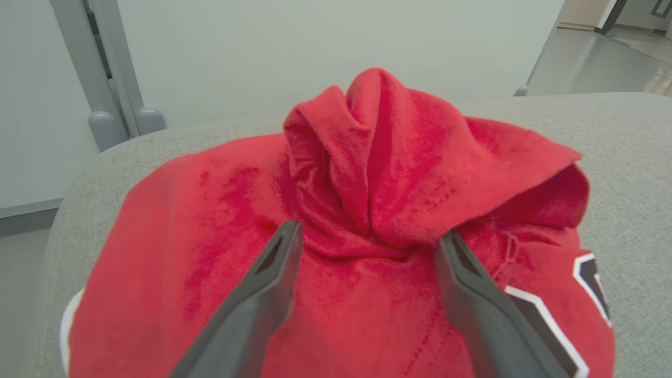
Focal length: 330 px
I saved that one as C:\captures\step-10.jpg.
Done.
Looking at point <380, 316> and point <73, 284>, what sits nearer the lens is point <380, 316>.
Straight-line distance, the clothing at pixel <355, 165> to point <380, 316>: 52 millimeters.
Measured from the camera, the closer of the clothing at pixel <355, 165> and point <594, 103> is the clothing at pixel <355, 165>.
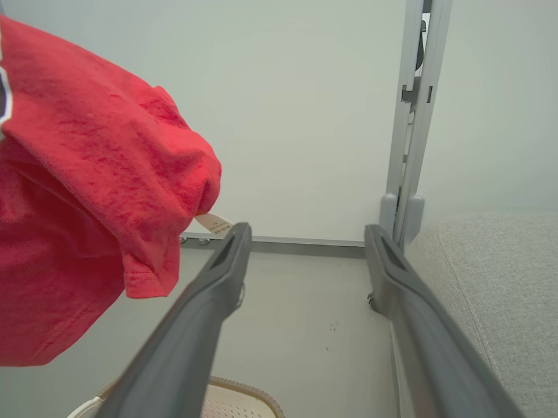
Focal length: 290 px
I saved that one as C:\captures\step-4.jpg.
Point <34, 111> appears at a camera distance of 161 millimeters.
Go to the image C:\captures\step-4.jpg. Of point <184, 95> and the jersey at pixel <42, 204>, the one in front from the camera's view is the jersey at pixel <42, 204>.
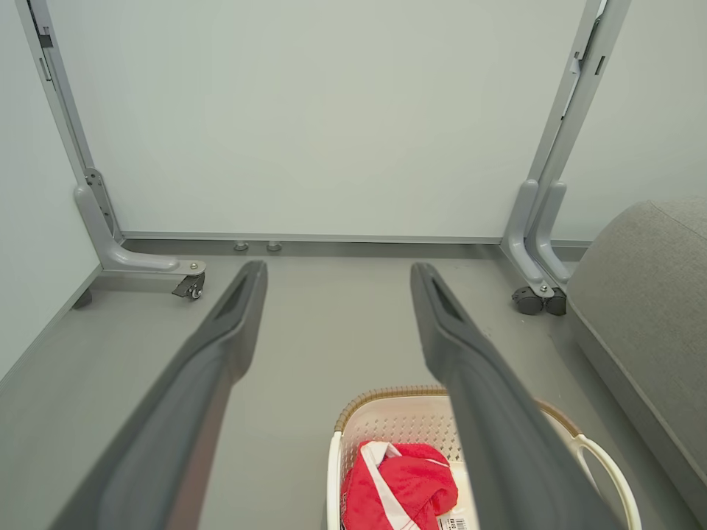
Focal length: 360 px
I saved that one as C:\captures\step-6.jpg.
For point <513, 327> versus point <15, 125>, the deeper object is point <513, 327>.
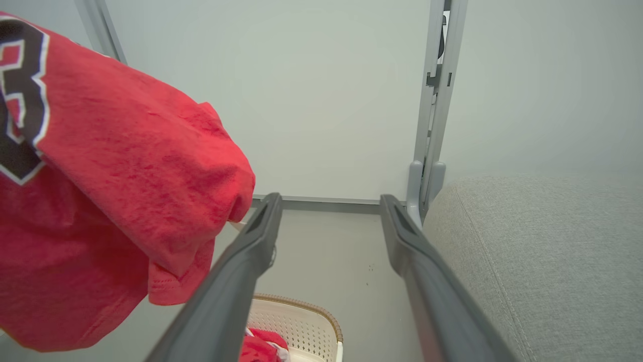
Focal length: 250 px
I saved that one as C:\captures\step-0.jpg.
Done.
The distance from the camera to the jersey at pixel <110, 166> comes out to 148 millimeters.
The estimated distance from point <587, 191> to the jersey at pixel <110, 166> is 603 millimeters.
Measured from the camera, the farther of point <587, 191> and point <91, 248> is point <587, 191>.
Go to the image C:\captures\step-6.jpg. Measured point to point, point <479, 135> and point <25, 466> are 980 millimeters apart.
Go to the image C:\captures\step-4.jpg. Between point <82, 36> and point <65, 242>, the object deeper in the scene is point <82, 36>.
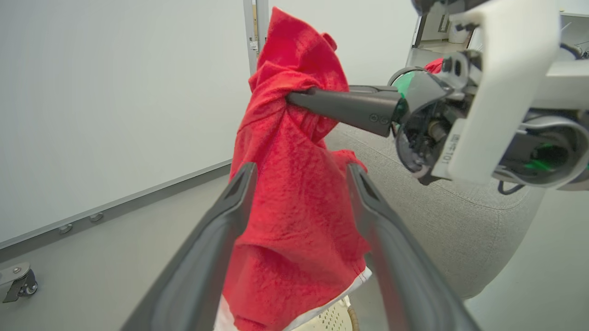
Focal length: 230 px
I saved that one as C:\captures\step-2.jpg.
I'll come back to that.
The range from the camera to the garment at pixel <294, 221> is 158 millimeters.
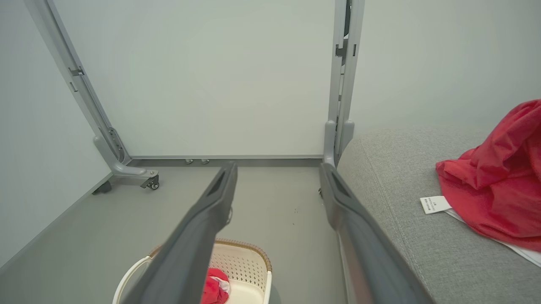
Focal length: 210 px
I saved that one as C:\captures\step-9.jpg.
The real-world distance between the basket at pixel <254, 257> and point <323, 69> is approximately 617 millimeters.
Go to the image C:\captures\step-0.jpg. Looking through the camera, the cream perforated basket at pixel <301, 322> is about 497 millimeters away.
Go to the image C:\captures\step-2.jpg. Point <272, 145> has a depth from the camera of 150 millimeters.
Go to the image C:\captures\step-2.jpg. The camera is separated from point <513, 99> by 89 millimeters.
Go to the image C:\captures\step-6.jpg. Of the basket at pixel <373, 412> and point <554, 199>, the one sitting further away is point <554, 199>.
